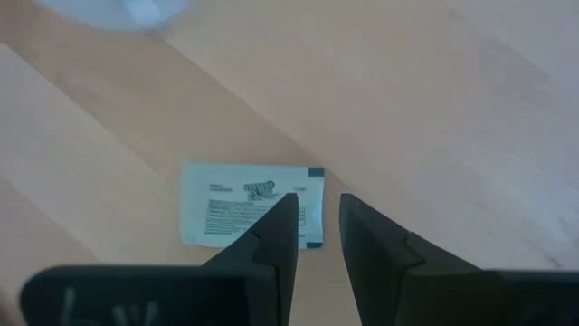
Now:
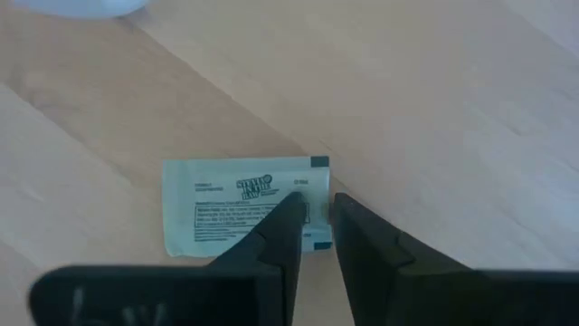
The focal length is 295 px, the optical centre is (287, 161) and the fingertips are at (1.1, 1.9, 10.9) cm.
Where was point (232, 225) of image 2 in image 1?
[237, 222]
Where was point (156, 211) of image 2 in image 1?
[176, 204]
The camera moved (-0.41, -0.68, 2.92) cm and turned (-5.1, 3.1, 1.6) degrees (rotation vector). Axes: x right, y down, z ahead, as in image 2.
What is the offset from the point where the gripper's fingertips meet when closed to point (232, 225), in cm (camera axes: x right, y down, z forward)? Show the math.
In image 1: (237, 222)
Lens distortion: small
Without the rotation = (237, 222) rotated by (5.1, -3.1, -1.6) degrees = (223, 197)
Parallax in y = 197 - 225 = -28 px
Pixels from centre = 197 - 161 = 36 px
Depth = (focal length * move down - pixels from centre * move ahead) / parallax = (295 * (-0.68) - 36 * 2.92) / (-28) = (-200.6 - 105.12) / (-28) = -305.72 / (-28) = 10.9 cm
Right of the camera = (x - centre x) * depth / focal length = (232 - 287) * 10.9 / 295 = -2.0 cm
Down from the camera = (y - centre y) * depth / focal length = (225 - 161) * 10.9 / 295 = 2.4 cm
Offset = (right, down, depth) - fingertips = (-2.0, 2.4, 10.9) - (1.1, 1.9, 10.9) = (-3.1, 0.5, 0.0) cm
Between the fingers? maybe
